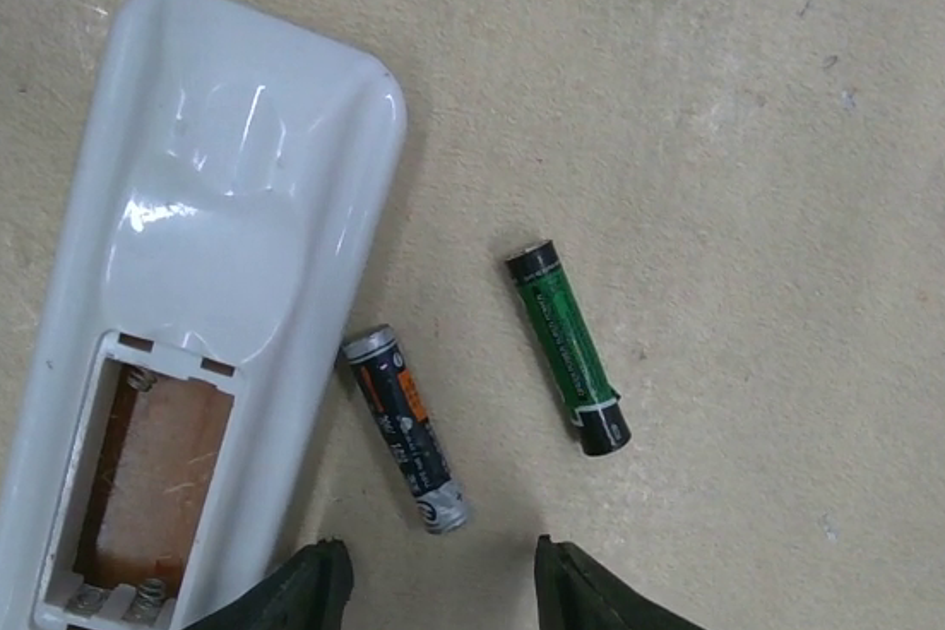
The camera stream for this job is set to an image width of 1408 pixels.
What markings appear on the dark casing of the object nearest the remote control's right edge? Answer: Orange patches and pale printing
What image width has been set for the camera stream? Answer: The image width has been set to 1408 pixels.
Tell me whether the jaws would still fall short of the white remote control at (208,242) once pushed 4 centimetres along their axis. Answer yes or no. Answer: no
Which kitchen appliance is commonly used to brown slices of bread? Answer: A toaster
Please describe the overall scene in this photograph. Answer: A white remote control lies face down on a beige surface with its compartment open and empty. Two loose batteries, one green and black and the other dark with orange and silver, rest to its right. The dark tips of a gripper are visible at the bottom edge.
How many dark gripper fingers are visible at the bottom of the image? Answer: Two gripper fingers are visible.
